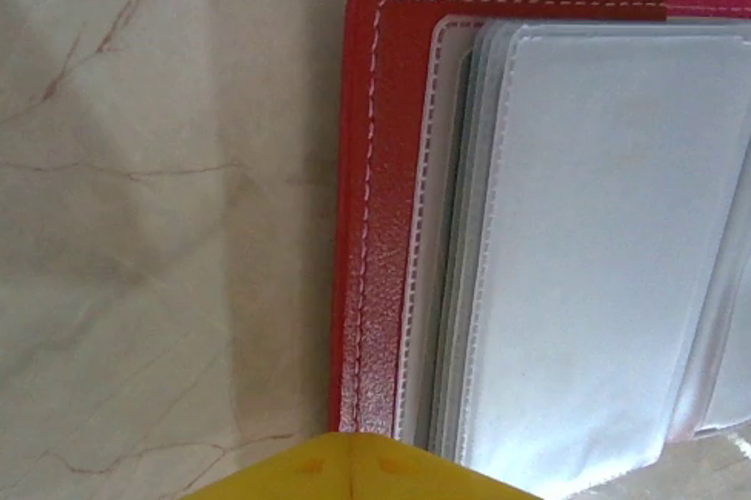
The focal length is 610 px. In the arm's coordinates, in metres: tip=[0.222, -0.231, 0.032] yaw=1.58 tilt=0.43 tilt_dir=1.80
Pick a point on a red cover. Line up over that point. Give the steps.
Red cover: pixel (394, 11)
Where the gripper would land: (312, 406)
Offset right in the image ≈ 0.010 m
Offset up in the image ≈ 0.065 m
Image right, in the arm's axes = (cos(yaw), sin(yaw)) = (cos(1.58), sin(1.58)) = (-0.009, 1.000)
Image up, in the arm's axes = (-sin(yaw), cos(yaw)) = (-1.000, -0.009)
Move = offset right × image right + offset up × image up = 0.010 × (-0.009, 1.000) + 0.065 × (-1.000, -0.009) = (-0.065, 0.009) m
New position = tip + move = (0.222, -0.231) + (-0.065, 0.009) = (0.157, -0.222) m
Distance to move = √((-0.065)² + 0.009²) = 0.066 m
Lined up already (within 0.02 m)? 0.066 ≥ 0.02, so no
